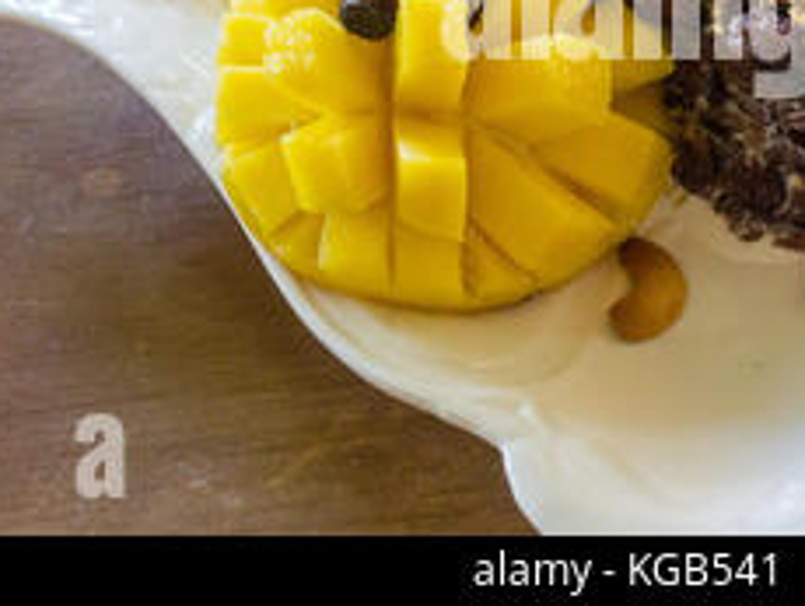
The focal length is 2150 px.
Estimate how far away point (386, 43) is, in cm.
41.1
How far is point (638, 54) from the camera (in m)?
0.421
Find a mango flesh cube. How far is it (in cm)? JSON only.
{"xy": [533, 211], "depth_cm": 41.2}
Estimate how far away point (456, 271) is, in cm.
41.2
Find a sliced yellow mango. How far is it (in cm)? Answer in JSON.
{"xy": [425, 103], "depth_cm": 40.8}
